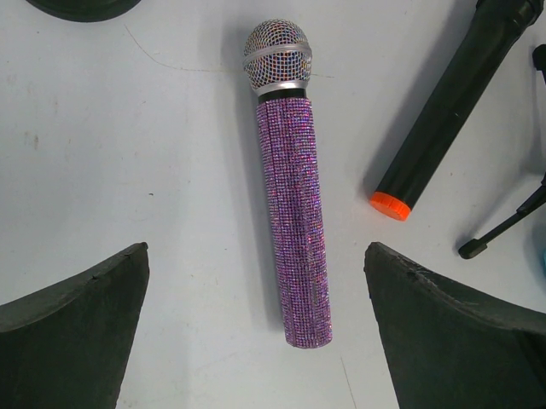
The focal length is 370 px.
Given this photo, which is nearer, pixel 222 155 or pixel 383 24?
pixel 222 155

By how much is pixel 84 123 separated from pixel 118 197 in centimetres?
5.8

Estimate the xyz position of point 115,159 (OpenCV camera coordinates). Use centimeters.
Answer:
(-11.6, -3.3, 26.5)

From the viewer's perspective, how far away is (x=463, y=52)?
0.309 m

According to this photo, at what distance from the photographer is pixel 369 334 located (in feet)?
1.046

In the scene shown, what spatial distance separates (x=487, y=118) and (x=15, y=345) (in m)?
0.390

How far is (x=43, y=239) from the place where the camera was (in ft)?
0.830

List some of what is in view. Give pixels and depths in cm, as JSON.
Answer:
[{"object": "purple mic", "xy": [290, 187], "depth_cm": 26.0}]

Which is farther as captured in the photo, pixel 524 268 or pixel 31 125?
pixel 524 268

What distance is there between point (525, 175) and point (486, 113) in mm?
73

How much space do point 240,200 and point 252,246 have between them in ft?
0.124

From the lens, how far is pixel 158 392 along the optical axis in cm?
27.4

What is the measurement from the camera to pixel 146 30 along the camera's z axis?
26.9 cm

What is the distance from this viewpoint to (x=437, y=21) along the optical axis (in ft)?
1.092

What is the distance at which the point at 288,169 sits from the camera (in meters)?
0.259

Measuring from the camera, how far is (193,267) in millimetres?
280

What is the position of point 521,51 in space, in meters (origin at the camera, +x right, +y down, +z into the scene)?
(0.238, -0.147, 0.357)

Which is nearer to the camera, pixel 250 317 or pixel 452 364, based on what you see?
pixel 452 364
